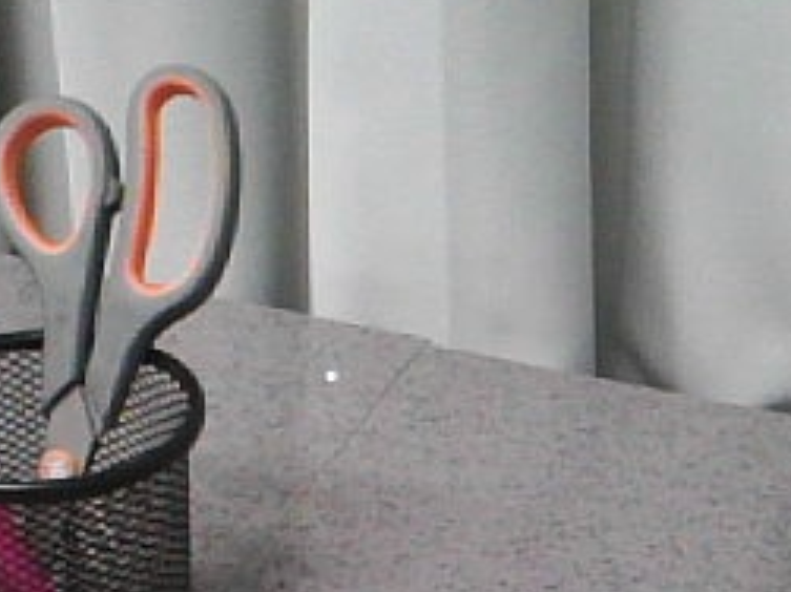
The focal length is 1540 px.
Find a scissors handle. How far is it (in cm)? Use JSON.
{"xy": [67, 262], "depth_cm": 42.8}
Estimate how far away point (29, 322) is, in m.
0.665
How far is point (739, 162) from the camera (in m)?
0.621
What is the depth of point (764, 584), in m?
0.521
